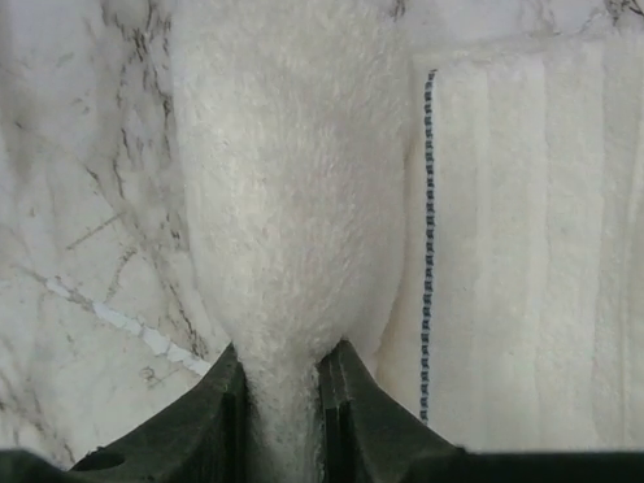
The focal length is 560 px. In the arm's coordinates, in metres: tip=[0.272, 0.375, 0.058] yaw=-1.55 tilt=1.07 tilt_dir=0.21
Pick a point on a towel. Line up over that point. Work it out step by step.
Towel: pixel (549, 353)
Going straight down, the gripper lands at: (339, 354)
Gap right in the picture ~ 0.065 m
Gap up in the picture ~ -0.001 m
Picture right, in the arm's axes = (cos(yaw), sin(yaw)) = (cos(-1.55), sin(-1.55)) = (0.021, -1.000)
Picture up, in the arm's axes = (-sin(yaw), cos(yaw)) = (1.000, 0.021)
Move = gap right * picture right + gap up * picture up = 0.065 * (0.021, -1.000) + (-0.001) * (1.000, 0.021) = (0.000, -0.065) m
New position = tip + move = (0.272, 0.375) + (0.000, -0.065) = (0.272, 0.310) m
Length of the move = sqrt(0.000**2 + (-0.065)**2) = 0.065 m
Lined up before the move (within 0.02 m)? 0.065 >= 0.02, so no
